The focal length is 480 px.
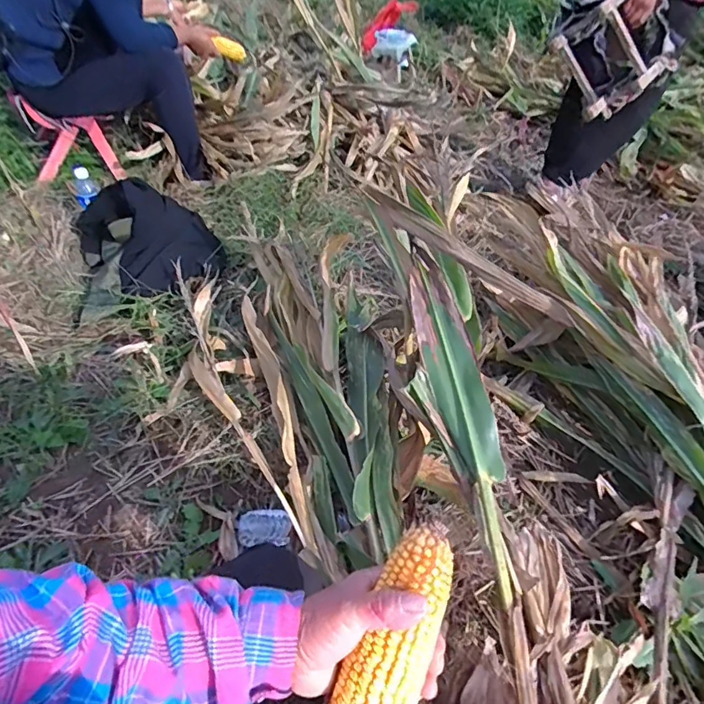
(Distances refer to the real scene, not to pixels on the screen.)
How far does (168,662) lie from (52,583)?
0.087m

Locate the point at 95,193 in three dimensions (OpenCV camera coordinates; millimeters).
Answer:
(-749, -464, 1412)

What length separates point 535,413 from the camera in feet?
3.557

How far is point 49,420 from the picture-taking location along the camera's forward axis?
979 millimetres

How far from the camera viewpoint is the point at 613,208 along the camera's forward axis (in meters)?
2.047

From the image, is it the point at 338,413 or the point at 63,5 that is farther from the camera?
the point at 63,5

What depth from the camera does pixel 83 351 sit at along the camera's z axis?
1167 mm

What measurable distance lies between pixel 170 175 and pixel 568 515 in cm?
161.0

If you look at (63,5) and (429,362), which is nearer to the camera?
(429,362)

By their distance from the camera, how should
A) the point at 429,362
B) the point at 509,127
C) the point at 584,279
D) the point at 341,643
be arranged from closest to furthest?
1. the point at 341,643
2. the point at 429,362
3. the point at 584,279
4. the point at 509,127

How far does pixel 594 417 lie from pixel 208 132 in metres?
1.539

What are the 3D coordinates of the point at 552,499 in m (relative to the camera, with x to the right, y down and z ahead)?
(0.424, 0.313, 1.024)

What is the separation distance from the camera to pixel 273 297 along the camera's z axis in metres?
1.076

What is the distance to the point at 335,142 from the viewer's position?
185.6 centimetres

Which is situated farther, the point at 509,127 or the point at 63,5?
the point at 509,127

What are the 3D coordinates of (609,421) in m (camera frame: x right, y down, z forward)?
(0.597, 0.162, 1.120)

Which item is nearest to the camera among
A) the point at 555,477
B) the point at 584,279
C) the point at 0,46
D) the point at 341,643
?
the point at 341,643

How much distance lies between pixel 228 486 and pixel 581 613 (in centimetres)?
68.6

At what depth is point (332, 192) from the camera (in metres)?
1.774

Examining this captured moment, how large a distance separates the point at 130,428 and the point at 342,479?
47.6cm

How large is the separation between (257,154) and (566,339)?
1.155m

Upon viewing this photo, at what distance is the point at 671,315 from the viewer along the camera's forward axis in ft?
3.661

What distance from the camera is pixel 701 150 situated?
2241 millimetres
